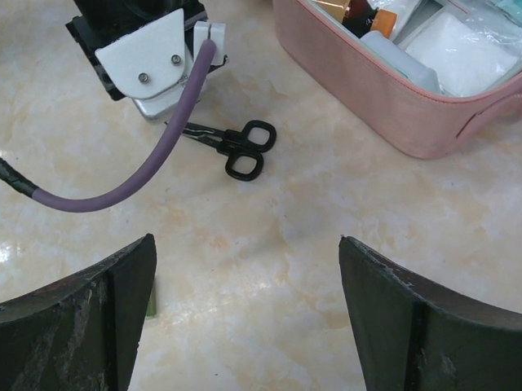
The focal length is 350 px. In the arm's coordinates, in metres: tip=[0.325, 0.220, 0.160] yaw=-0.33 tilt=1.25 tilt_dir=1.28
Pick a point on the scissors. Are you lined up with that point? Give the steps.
Scissors: at (231, 142)
Where the gripper would land if lowered vertically: (268, 289)
Gap right in the image: about -0.033 m
Gap up in the image: about 0.134 m
Image right, in the arm's axes = (cos(yaw), sin(yaw)) = (cos(-0.33), sin(-0.33)) = (0.946, -0.324)
Image up, in the arm's axes = (-sin(yaw), cos(yaw)) = (0.324, 0.946)
Move = gap right * image right + gap up * image up = -0.033 * (0.946, -0.324) + 0.134 * (0.324, 0.946) = (0.012, 0.137) m
New position = tip + move = (0.325, 0.220) + (0.012, 0.137) = (0.337, 0.357) m
Length of the move = sqrt(0.012^2 + 0.137^2) = 0.138 m
Lined up (within 0.02 m)? 0.138 >= 0.02, so no
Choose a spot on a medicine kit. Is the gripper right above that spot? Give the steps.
Medicine kit: at (432, 71)
Where the gripper would land if lowered vertically: (268, 289)
Gap right in the image: about 0.135 m
Gap up in the image: about 0.161 m
Image right, in the arm's axes = (cos(yaw), sin(yaw)) = (cos(-0.33), sin(-0.33)) = (0.946, -0.324)
Image up, in the arm's axes = (-sin(yaw), cos(yaw)) = (0.324, 0.946)
Move = gap right * image right + gap up * image up = 0.135 * (0.946, -0.324) + 0.161 * (0.324, 0.946) = (0.180, 0.109) m
New position = tip + move = (0.325, 0.220) + (0.180, 0.109) = (0.505, 0.329) m
Length of the move = sqrt(0.180^2 + 0.109^2) = 0.210 m
Lined up (within 0.02 m)? 0.210 >= 0.02, so no
